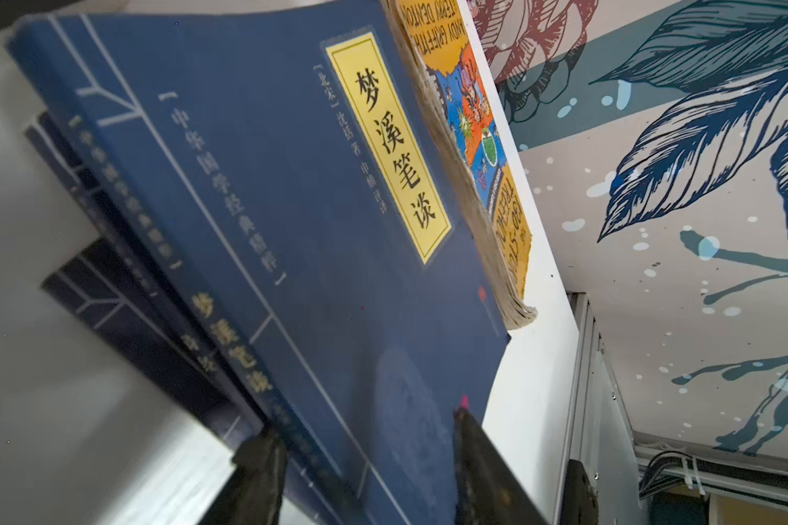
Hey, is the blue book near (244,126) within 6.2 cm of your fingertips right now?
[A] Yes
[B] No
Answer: [B] No
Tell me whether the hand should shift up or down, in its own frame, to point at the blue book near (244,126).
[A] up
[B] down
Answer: [A] up
